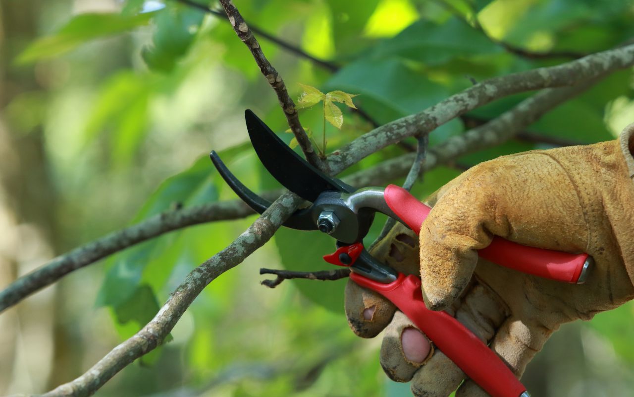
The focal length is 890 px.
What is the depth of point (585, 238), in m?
0.431
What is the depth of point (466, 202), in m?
0.436
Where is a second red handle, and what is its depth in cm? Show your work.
Position in the image: (500, 246)
Edge pixels: (386, 200), (586, 276)
Size in the image = sqrt((586 - 386)^2 + (276 - 200)^2) = 214 px
True size ≈ 10.7 cm
Distance = focal length * true size / size in the image = 890 * 10.7 / 214 = 44.5 cm
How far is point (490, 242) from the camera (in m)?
0.440
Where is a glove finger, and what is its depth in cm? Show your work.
Position in the image: (454, 238)
Edge pixels: (432, 309), (476, 167)
Size in the image = sqrt((476 - 432)^2 + (309 - 167)^2) = 149 px
True size ≈ 7.4 cm
Distance = focal length * true size / size in the image = 890 * 7.4 / 149 = 44.2 cm
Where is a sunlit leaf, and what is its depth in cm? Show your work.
Position in the image: (81, 34)
Edge pixels: (16, 59), (150, 13)
Size in the image = sqrt((150 - 16)^2 + (59 - 13)^2) = 142 px
True size ≈ 12.5 cm
Distance = focal length * true size / size in the image = 890 * 12.5 / 142 = 78.3 cm
